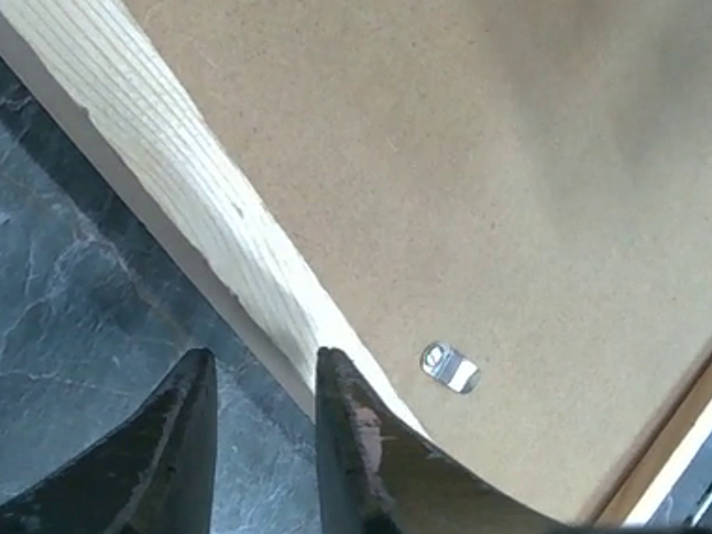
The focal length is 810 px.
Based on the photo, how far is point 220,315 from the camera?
162 mm

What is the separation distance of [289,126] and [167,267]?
0.035 meters

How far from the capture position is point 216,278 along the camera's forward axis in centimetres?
15.1

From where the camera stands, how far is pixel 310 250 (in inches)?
6.49

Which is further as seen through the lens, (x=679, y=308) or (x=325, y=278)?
(x=679, y=308)

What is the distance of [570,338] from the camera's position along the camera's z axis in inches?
9.44

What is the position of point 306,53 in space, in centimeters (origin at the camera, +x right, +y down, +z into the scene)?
(-1.0, -4.0, 15.2)

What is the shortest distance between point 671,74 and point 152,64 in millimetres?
162

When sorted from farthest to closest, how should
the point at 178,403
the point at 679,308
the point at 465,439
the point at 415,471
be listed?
1. the point at 679,308
2. the point at 465,439
3. the point at 178,403
4. the point at 415,471

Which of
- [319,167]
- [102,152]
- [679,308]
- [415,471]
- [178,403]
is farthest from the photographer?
[679,308]

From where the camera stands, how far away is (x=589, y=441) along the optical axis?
26.2 cm

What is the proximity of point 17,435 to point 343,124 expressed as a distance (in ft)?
0.280

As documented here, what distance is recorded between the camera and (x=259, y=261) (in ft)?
0.500

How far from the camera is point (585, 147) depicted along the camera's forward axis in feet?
0.719

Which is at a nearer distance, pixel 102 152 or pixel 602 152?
pixel 102 152

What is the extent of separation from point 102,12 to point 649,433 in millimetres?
236

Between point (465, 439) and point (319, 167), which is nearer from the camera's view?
point (319, 167)

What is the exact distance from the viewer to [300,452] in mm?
190

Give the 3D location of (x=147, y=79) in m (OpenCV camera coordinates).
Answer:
(-0.034, -0.030, 0.127)

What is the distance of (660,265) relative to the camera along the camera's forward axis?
26.2 centimetres

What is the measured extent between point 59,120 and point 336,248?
64 mm

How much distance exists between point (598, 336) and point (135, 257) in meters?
0.154

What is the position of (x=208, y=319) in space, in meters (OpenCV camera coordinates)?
(-0.030, 0.010, 0.161)
